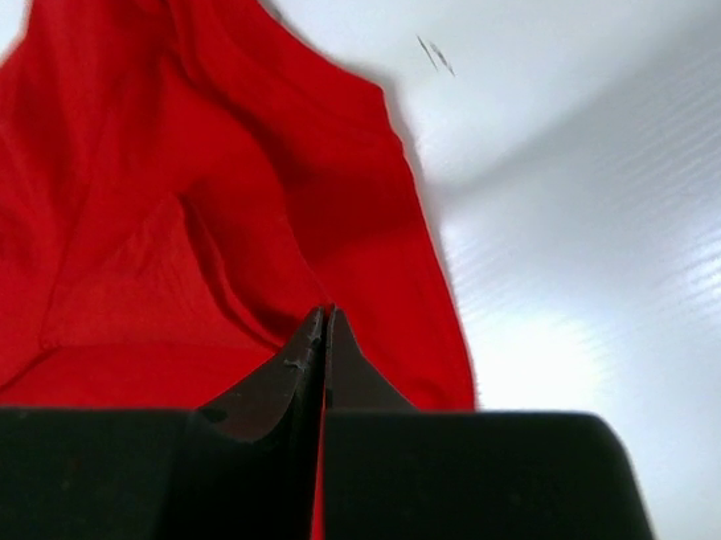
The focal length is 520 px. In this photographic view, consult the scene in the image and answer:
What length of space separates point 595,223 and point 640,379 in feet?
0.251

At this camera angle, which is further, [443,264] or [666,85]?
[443,264]

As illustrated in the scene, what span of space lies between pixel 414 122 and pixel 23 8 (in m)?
0.227

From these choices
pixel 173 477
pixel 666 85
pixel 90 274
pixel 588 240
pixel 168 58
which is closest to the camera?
pixel 173 477

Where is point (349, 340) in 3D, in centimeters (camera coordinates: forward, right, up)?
(11.9, -0.3, -1.6)

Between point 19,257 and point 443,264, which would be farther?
point 19,257

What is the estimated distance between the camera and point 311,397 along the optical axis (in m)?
0.086

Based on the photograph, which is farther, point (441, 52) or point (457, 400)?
point (457, 400)

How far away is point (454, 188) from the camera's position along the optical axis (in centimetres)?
23.8

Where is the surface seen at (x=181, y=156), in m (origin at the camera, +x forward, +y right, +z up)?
(0.268, -0.094, 0.059)

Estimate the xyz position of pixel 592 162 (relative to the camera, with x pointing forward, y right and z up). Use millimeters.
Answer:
(219, 98, 46)

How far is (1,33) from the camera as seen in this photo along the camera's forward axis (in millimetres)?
282

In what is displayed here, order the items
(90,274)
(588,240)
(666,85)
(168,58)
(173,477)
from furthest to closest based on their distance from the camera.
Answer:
1. (90,274)
2. (168,58)
3. (588,240)
4. (666,85)
5. (173,477)

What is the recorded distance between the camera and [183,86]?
258 millimetres

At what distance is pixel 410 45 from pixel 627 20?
86 mm

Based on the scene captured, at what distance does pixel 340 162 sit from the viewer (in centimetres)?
24.7

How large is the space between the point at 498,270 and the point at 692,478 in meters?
0.134

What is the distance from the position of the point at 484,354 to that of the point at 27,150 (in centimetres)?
28.1

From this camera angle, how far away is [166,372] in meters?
0.319

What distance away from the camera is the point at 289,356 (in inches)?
4.17

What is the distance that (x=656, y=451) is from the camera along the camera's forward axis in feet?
0.816

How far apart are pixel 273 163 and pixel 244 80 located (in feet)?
0.139

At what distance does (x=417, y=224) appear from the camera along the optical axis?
24.7cm
